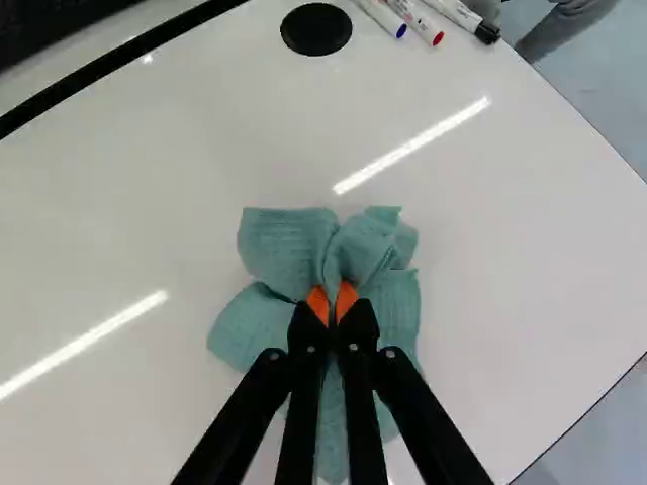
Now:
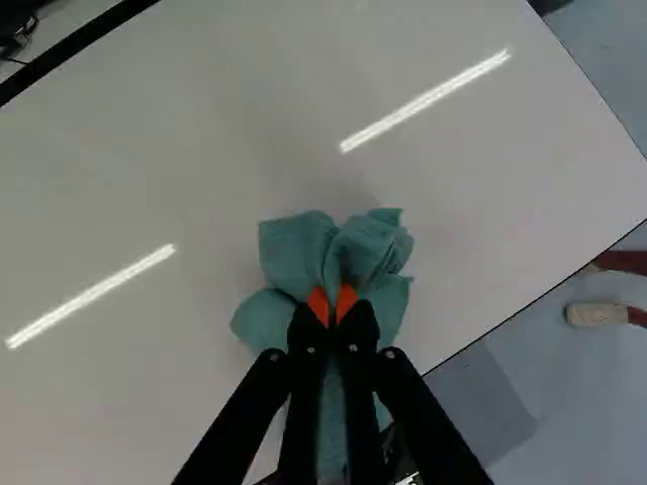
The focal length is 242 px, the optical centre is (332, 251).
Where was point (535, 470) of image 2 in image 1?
out of view
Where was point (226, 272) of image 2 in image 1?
[167, 397]
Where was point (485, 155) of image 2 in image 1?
[495, 230]
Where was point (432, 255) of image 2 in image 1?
[441, 364]
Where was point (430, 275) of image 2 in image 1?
[440, 393]
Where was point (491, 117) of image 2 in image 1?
[496, 185]
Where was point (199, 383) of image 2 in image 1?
out of view
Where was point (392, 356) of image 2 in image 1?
on the gripper
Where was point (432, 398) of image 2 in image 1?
on the gripper
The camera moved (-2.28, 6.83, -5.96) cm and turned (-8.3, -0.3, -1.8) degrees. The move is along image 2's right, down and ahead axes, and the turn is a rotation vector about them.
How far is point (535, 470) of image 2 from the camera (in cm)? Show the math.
Same point in image 1: out of view, so can't triangulate
Estimated depth ≈ 97.3 cm
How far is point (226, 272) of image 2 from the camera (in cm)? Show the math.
Same point in image 1: (167, 397)
Lens distortion: small
Corrected for the turn = (167, 397) rotated by (8.3, 0.3, 1.8) degrees = (177, 348)
Disparity in y = 348 − 272 = 76 px
Pixels from centre = 348 − 251 = 97 px
Depth = (focal length × move down − pixels from centre × move ahead) / disparity = (242 × 6.83 − 97 × (-5.96)) / 76 = (1652.86 − (-578.12)) / 76 = 2230.98 / 76 = 29.4 cm
